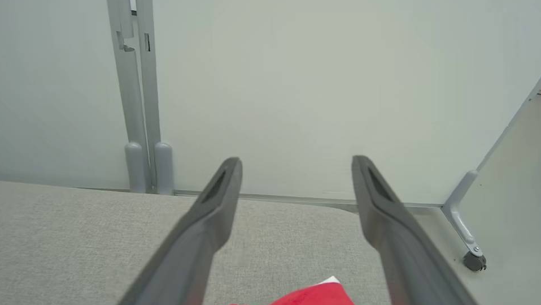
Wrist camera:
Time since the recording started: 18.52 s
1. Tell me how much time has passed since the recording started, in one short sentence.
18.52 s have passed since the recording started.
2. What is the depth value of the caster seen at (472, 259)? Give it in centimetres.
81.8 centimeters
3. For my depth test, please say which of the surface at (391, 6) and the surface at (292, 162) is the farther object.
the surface at (292, 162)
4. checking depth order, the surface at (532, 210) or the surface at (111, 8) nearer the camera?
the surface at (111, 8)
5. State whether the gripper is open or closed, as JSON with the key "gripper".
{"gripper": "open"}
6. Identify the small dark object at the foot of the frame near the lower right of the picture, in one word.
Caster
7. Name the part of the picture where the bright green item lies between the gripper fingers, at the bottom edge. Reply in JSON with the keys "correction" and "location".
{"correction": "the item is red, not bright green", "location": "bottom centre"}
